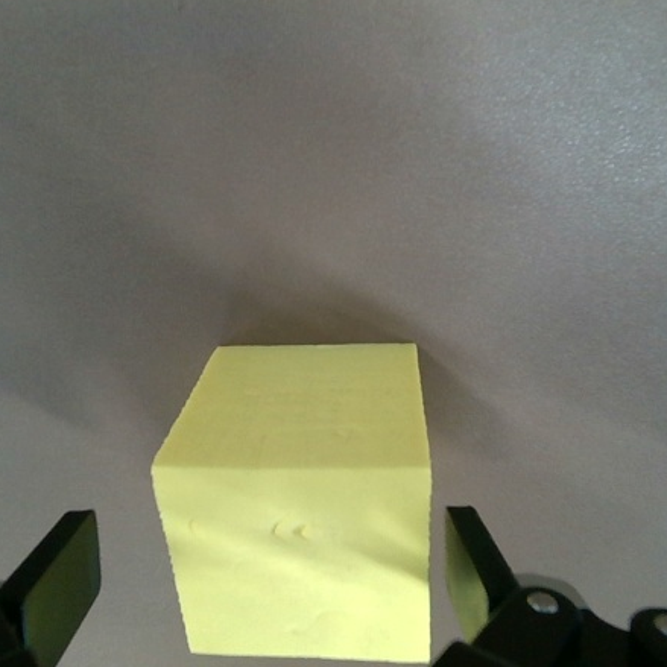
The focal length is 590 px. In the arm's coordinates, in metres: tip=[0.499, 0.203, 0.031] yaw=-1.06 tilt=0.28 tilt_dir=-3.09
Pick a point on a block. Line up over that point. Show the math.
Block: at (298, 500)
Where the gripper would land: (271, 518)
Error right in the image ≈ 0.010 m
Error up in the image ≈ 0.026 m
Image right, in the arm's axes = (cos(yaw), sin(yaw)) = (cos(-1.06), sin(-1.06)) = (0.489, -0.872)
Image up, in the arm's axes = (-sin(yaw), cos(yaw)) = (0.872, 0.489)
Move = error right × image right + error up × image up = 0.010 × (0.489, -0.872) + 0.026 × (0.872, 0.489) = (0.028, 0.004) m
Target = tip + move = (0.499, 0.203) + (0.028, 0.004) = (0.527, 0.207) m
Length of the move = √(0.028² + 0.004²) = 0.028 m
Lined up to begin with (within 0.02 m)? 0.028 ≥ 0.02, so no
